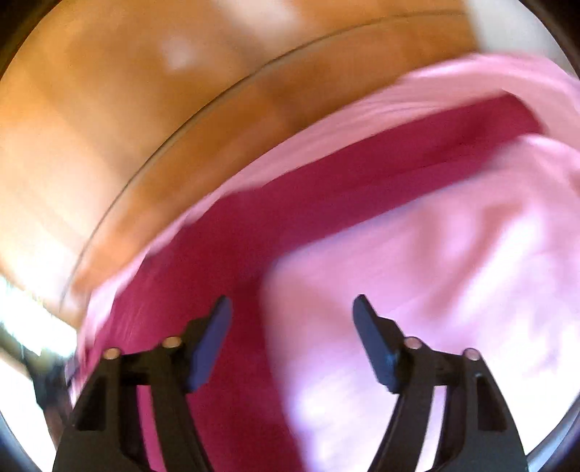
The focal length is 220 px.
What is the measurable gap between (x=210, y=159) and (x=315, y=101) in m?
0.290

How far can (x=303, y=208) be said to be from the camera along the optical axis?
22.7 centimetres

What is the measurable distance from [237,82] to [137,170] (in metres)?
0.325

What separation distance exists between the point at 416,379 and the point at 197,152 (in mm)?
563

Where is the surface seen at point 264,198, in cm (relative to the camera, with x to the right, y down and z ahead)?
(-3.0, -5.6, 27.0)

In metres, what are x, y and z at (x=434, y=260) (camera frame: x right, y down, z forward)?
(0.102, 0.012, 0.134)

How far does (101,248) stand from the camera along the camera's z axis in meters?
0.567

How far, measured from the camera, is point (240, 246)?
247mm

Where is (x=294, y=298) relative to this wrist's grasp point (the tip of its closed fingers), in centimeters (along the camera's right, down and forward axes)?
(0.2, 0.8, 5.4)

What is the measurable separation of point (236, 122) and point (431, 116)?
40.2 centimetres

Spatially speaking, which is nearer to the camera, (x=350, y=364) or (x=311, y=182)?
(x=350, y=364)

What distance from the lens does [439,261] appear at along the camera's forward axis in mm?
132

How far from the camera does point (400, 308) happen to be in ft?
0.435

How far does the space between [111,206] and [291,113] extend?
55.3 centimetres

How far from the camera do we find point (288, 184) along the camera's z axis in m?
0.262

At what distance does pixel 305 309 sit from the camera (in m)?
0.172

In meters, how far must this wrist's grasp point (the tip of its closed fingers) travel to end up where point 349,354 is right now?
0.054

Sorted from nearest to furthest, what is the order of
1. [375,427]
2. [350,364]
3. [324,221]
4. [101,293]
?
1. [375,427]
2. [350,364]
3. [324,221]
4. [101,293]

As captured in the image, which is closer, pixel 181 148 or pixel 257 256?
pixel 257 256

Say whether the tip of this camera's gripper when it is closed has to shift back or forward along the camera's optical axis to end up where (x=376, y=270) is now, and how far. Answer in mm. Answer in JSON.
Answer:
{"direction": "forward", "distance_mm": 28}

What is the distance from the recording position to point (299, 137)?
1.326 feet

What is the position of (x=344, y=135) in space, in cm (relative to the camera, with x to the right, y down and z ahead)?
(8.5, -17.1, 31.6)

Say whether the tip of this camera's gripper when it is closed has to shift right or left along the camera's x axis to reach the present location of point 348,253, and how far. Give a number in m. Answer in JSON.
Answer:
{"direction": "right", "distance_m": 0.047}

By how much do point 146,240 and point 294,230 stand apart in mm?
592

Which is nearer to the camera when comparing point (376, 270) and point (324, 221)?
point (376, 270)

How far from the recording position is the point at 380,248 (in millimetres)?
165

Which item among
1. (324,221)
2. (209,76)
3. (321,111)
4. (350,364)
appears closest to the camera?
(350,364)
